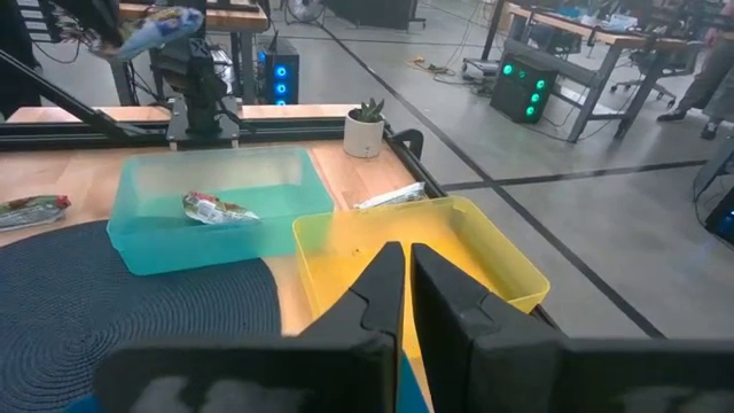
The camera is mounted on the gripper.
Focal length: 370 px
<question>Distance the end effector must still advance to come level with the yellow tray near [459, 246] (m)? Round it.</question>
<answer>0.39m</answer>
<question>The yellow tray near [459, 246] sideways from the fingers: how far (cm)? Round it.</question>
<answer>right by 12cm</answer>
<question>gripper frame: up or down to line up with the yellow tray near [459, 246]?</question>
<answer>down</answer>
